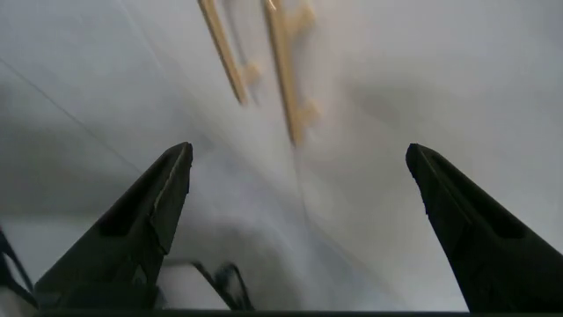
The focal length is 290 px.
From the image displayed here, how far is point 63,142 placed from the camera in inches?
21.97

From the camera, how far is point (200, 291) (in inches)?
24.79

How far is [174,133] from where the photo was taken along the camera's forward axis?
28.33 inches

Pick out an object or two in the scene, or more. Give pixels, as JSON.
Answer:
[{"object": "gold handles", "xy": [286, 70]}]

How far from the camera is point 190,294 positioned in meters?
0.629
